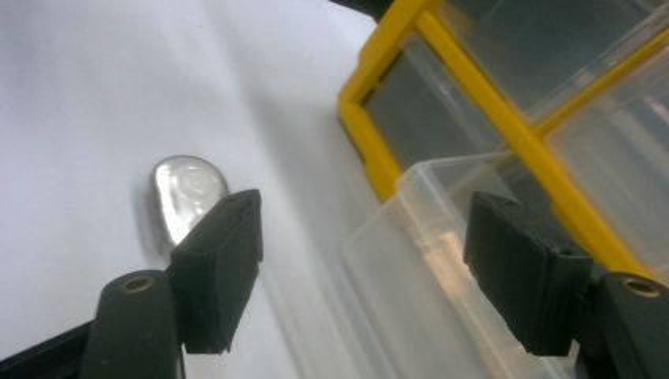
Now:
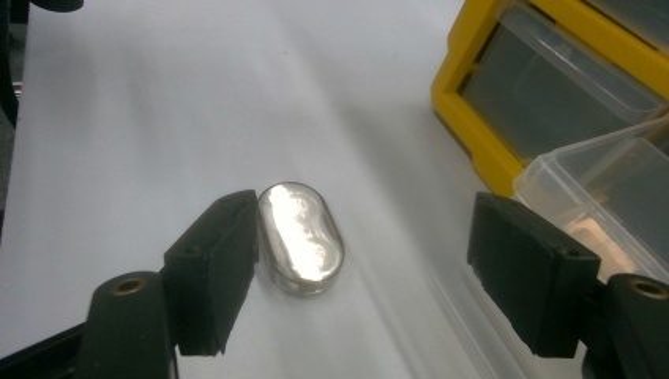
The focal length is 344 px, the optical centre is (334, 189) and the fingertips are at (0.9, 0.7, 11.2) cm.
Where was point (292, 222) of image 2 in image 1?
[188, 196]
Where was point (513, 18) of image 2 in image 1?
[414, 51]
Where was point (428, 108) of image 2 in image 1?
[333, 112]
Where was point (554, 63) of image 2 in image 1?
[439, 96]
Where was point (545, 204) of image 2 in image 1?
[415, 210]
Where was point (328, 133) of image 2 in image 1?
[236, 117]
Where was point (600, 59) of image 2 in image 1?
[470, 99]
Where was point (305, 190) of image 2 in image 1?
[206, 167]
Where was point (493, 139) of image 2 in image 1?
[384, 150]
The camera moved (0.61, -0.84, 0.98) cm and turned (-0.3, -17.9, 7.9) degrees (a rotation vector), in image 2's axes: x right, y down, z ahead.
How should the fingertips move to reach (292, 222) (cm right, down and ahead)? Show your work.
In image 1: (188, 196)
Lens distortion: small
With the camera's turn undone = (188, 196) rotated by (0.3, 17.9, -7.9) degrees = (305, 205)
Parallax in y = 205 − 222 = -17 px
Pixels from centre = 205 − 189 = 16 px
Depth = (focal length × move down − pixels from centre × move ahead) ÷ parallax = (344 × (-0.84) − 16 × 0.98) ÷ (-17) = (-288.96 − 15.68) ÷ (-17) = -304.64 ÷ (-17) = 17.9 cm
Right of the camera = (x − centre x) × depth ÷ focal length = (292 − 334) × 17.9 ÷ 344 = -2.2 cm
Down from the camera = (y − centre y) × depth ÷ focal length = (222 − 189) × 17.9 ÷ 344 = 1.7 cm
Offset = (right, down, depth) − fingertips = (-2.2, 1.7, 17.9) − (0.9, 0.7, 11.2) = (-3.1, 1.0, 6.7) cm
Between the fingers? no
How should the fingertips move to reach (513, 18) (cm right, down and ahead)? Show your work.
In image 1: (414, 51)
Lens distortion: small
With the camera's turn undone = (414, 51) rotated by (0.3, 17.9, -7.9) degrees = (517, 12)
Parallax in y = 12 − 18 = -6 px, too small to triangulate
Depth ≈ 21.8 cm
Right of the camera ≈ 11.5 cm
Down from the camera ≈ -11.0 cm
Offset = (right, down, depth) − fingertips = (11.5, -11.0, 21.8) − (0.9, 0.7, 11.2) = (10.6, -11.7, 10.6) cm
Between the fingers? no
